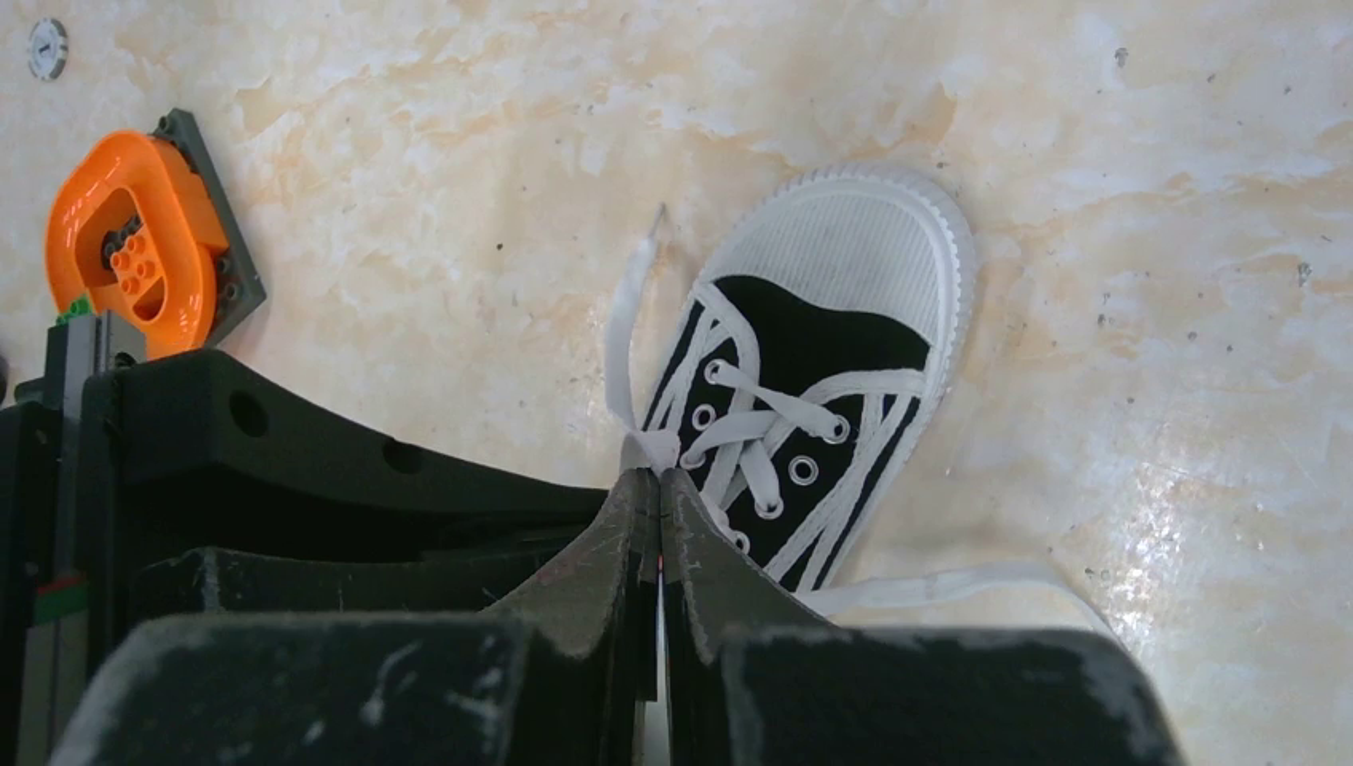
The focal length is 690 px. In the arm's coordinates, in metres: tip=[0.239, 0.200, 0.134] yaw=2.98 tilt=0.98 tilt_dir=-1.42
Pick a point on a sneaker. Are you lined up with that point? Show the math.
Sneaker: pixel (828, 304)
Going straight down, the gripper lands at: (747, 465)
Error right in the image ~ 0.021 m
Error up in the image ~ 0.049 m
Image right, in the arm's axes = (cos(yaw), sin(yaw)) = (cos(2.98), sin(2.98)) = (-0.987, 0.161)
Image up, in the arm's axes = (-sin(yaw), cos(yaw)) = (-0.161, -0.987)
Move = error right * image right + error up * image up = 0.021 * (-0.987, 0.161) + 0.049 * (-0.161, -0.987) = (-0.029, -0.045) m
Goal = tip + move = (0.239, 0.200) + (-0.029, -0.045) = (0.210, 0.155) m
Length of the move = sqrt((-0.029)**2 + (-0.045)**2) = 0.054 m
Lined up (within 0.02 m)? 0.054 >= 0.02, so no
